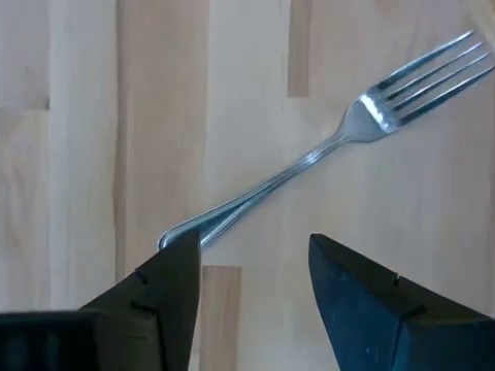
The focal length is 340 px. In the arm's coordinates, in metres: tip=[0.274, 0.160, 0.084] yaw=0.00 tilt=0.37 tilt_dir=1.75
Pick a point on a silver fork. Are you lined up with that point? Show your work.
Silver fork: at (308, 161)
Where the gripper would land: (257, 224)
Offset right in the image ≈ 0.029 m
Offset up in the image ≈ 0.035 m
Image right, in the arm's axes = (cos(yaw), sin(yaw)) = (cos(0.00), sin(0.00)) = (1.000, 0.000)
Image up, in the arm's axes = (-sin(yaw), cos(yaw)) = (0.000, 1.000)
Move = offset right * image right + offset up * image up = 0.029 * (1.000, 0.000) + 0.035 * (0.000, 1.000) = (0.029, 0.035) m
Target = tip + move = (0.274, 0.160) + (0.029, 0.035) = (0.303, 0.195) m
Distance to move = sqrt(0.029^2 + 0.035^2) = 0.045 m
Lined up (within 0.02 m)? 0.045 >= 0.02, so no
